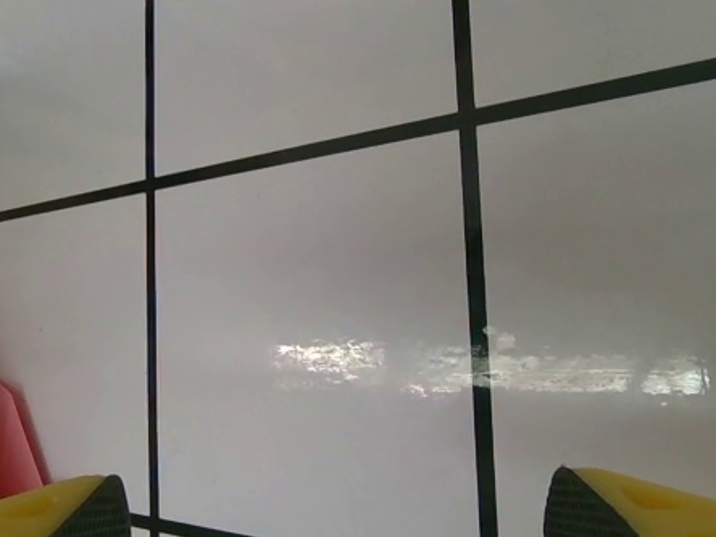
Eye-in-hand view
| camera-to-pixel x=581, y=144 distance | 129 millimetres |
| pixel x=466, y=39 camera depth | 143 millimetres |
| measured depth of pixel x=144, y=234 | 190 millimetres |
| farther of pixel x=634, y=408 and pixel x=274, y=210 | pixel x=274, y=210 |
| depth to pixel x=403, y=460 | 144 millimetres |
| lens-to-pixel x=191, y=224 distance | 181 millimetres |
